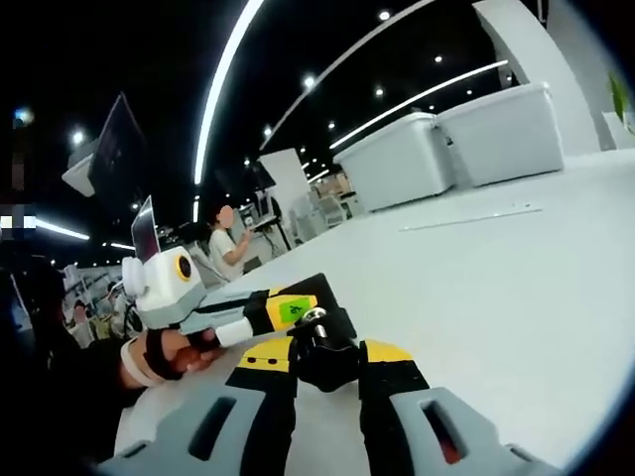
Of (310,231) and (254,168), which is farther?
(310,231)

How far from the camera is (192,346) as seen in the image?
150 mm

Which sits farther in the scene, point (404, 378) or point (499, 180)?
point (499, 180)

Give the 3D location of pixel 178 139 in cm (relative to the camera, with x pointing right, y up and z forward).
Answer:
(-238.4, 158.3, 241.8)

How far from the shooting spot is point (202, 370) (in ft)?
0.551

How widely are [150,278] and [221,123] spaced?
377.9 cm

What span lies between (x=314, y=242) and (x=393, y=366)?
0.635 m

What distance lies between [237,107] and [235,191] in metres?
1.989

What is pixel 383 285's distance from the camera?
0.230 metres

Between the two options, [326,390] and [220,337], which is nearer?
[326,390]

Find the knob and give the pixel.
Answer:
[321, 357]

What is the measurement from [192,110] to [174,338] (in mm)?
3196

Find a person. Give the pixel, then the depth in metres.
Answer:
[219, 249], 1.482 metres

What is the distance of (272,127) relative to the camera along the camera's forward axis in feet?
12.235

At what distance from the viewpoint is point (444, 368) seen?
0.091 meters

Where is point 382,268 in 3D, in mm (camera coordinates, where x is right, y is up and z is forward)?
(74, -40, 277)

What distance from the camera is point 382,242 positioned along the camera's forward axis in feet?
1.288

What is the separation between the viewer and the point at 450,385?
0.254 feet

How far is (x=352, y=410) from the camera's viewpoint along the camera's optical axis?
90 mm
